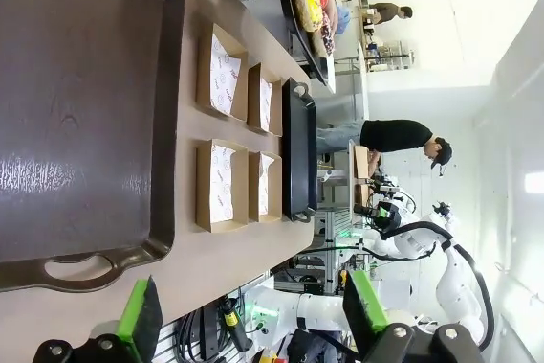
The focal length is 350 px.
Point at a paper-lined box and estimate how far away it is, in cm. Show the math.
Location: (222, 168)
Edges: (222, 140), (222, 231)
Span in pixels = 231 - 140 = 91 px
Actual span ~ 15.4 cm
Distance = focal length * actual span / span in pixels = 350 * 15.4 / 91 = 59.2 cm
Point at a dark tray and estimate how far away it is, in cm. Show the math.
Location: (303, 151)
Edges: (299, 83), (299, 220)
Span in pixels = 220 - 83 = 137 px
Actual span ~ 40.2 cm
Distance = focal length * actual span / span in pixels = 350 * 40.2 / 137 = 102.7 cm
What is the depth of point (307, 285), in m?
2.439
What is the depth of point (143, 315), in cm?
10.8
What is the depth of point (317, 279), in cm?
240.4
